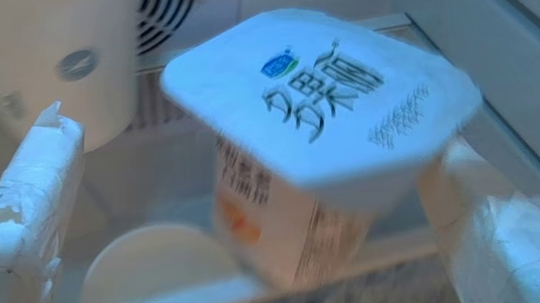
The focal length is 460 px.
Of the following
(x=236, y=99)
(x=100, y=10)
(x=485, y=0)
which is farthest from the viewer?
(x=485, y=0)

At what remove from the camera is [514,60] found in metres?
0.191

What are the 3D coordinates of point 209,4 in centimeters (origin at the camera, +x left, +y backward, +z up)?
(3.0, -22.4, 7.0)

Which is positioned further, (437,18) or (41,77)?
(437,18)

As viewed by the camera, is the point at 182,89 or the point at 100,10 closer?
the point at 182,89

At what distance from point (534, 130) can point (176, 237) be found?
152 millimetres

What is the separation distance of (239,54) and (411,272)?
0.114 m

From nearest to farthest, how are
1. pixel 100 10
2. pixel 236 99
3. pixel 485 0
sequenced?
1. pixel 236 99
2. pixel 100 10
3. pixel 485 0

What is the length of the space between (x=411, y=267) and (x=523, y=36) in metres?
0.094

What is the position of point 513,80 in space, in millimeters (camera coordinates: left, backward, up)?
(-92, -193, 27)

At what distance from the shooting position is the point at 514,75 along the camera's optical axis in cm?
19.2

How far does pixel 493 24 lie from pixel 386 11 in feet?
0.219

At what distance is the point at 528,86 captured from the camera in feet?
0.614

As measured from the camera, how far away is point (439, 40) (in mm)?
226

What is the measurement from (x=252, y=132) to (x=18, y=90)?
0.305 ft

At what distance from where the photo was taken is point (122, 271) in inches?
8.06

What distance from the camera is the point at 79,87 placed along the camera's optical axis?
0.155 metres

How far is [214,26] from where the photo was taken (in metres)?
0.237

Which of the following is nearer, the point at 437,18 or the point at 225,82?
the point at 225,82

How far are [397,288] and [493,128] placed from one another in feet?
0.269

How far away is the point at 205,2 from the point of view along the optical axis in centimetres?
22.1

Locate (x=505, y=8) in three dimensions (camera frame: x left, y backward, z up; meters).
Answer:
(-0.087, -0.190, 0.053)

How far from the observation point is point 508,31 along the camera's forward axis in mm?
191
